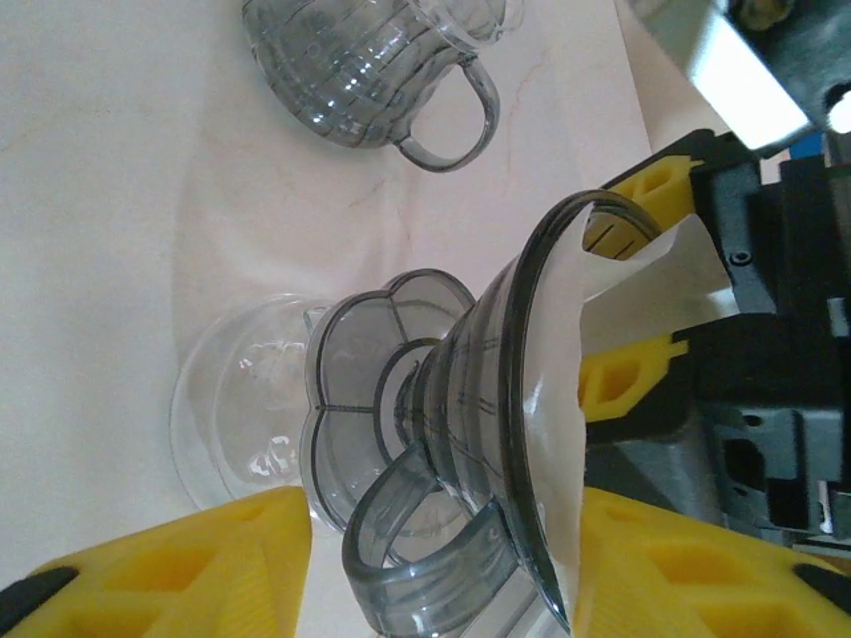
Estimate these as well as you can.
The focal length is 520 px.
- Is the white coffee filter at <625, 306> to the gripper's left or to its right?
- Relative to the gripper, the white coffee filter at <625, 306> is on the right.
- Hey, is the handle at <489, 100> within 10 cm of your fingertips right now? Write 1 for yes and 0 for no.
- 0
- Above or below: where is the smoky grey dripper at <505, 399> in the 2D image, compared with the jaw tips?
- In the 2D image, the smoky grey dripper at <505, 399> is above the jaw tips.
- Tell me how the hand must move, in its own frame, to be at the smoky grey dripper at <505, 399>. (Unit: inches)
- In the gripper frame, the offset from the fingertips to the smoky grey dripper at <505, 399> is 0.5 in to the right, 0.8 in up and 0.3 in forward.
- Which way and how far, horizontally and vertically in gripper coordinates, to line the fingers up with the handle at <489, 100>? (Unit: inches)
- The in-plane displacement from the gripper axis to the handle at <489, 100> amounts to 1.1 in to the right and 2.3 in up.
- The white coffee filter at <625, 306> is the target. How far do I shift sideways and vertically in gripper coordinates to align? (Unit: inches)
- To line the gripper up with the white coffee filter at <625, 306> in its own frame, it should move 1.8 in to the right and 0.8 in up.
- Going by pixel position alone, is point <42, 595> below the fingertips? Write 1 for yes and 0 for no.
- 1.
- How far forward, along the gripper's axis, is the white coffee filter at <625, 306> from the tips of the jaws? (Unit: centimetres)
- The along-axis distance from the fingertips to the white coffee filter at <625, 306> works out to 4.3 cm.
